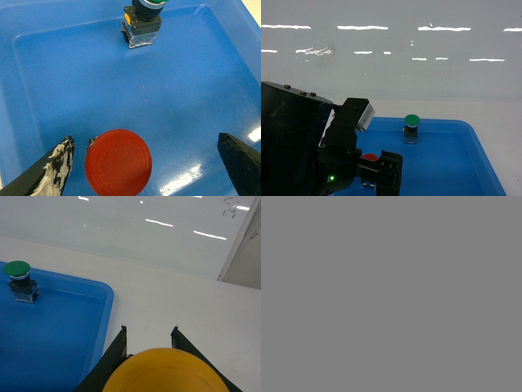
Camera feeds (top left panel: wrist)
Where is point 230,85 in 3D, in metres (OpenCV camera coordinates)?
(0.134, -0.017, 0.233)

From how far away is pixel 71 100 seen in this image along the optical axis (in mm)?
175

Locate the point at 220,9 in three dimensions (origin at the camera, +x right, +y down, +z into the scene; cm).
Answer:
(13.7, -13.5, 26.7)

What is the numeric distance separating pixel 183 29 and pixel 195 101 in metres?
0.11

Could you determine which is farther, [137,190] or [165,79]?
[165,79]

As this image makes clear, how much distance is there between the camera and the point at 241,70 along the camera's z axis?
0.815 feet

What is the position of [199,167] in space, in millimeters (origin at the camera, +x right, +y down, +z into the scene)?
(72, 73, 181)

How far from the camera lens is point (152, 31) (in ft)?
0.65

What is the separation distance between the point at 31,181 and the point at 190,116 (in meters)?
0.17

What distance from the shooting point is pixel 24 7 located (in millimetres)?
174

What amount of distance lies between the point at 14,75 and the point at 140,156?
14.7 centimetres

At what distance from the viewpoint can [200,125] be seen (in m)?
0.20

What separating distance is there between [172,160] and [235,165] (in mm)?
97

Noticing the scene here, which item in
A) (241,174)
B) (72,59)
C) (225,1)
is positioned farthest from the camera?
(225,1)

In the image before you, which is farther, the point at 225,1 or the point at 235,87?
the point at 225,1

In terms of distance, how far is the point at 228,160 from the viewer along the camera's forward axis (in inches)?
3.59

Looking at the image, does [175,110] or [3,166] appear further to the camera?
[175,110]

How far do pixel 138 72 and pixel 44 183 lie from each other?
158 millimetres

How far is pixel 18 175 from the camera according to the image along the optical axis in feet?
0.40

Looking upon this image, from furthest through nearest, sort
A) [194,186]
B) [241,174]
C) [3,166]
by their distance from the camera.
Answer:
1. [194,186]
2. [3,166]
3. [241,174]

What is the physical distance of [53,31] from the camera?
19.9 centimetres

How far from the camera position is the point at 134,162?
9.7 cm

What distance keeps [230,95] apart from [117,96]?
0.493 ft
